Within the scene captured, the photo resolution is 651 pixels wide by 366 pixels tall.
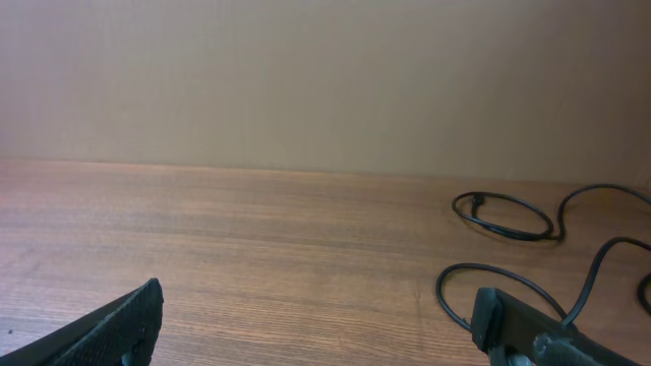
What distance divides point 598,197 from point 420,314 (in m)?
0.441

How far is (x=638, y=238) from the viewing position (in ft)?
1.466

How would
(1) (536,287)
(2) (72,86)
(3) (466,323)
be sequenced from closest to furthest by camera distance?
(3) (466,323) → (1) (536,287) → (2) (72,86)

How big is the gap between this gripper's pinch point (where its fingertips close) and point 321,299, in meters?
0.266

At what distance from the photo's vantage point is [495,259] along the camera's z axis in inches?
15.91

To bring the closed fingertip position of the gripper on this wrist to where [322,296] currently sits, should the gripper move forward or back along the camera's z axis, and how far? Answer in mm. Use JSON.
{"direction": "forward", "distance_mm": 256}

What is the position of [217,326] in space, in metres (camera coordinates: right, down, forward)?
(-0.100, 0.138, 0.313)

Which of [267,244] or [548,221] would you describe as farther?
[548,221]

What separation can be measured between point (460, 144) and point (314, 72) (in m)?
0.290

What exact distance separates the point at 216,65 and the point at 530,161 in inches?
23.16

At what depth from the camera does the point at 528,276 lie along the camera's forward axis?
37.8 centimetres

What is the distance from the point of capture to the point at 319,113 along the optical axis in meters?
0.598

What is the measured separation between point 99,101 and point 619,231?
899mm

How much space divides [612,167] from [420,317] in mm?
516

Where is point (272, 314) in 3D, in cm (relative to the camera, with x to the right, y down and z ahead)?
(-5.0, 13.2, 32.8)

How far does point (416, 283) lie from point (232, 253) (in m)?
0.224

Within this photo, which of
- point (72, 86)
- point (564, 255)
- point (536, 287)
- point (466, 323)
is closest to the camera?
point (466, 323)

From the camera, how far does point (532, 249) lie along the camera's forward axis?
1.388 ft

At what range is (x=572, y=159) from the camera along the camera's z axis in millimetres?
582

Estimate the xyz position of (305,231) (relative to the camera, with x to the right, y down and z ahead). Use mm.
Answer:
(-23, 68, 460)

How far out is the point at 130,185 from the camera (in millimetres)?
589

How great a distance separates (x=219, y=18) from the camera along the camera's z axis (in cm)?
54.7

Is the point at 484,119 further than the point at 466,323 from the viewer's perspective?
Yes

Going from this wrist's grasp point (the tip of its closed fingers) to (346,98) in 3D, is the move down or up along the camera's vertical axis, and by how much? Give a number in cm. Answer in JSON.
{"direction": "up", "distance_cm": 18.3}

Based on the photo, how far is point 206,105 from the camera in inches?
24.17

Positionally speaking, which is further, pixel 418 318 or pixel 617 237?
pixel 617 237

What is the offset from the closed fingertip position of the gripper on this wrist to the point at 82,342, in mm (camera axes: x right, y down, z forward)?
(-47, -3, -30)
